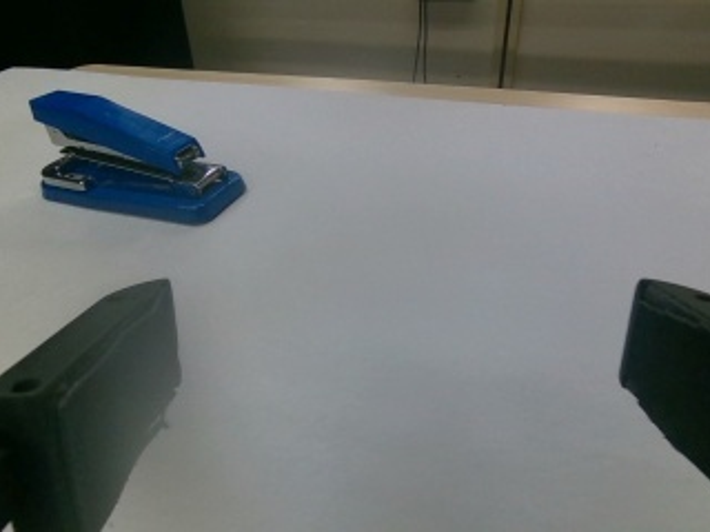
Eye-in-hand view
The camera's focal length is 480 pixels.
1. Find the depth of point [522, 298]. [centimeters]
20.6 cm
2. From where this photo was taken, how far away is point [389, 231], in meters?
0.252 m
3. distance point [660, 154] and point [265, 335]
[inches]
10.4 in
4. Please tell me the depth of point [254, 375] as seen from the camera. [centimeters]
18.3 cm
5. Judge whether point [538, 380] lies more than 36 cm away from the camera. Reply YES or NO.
NO
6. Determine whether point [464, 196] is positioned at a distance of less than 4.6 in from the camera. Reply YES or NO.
NO
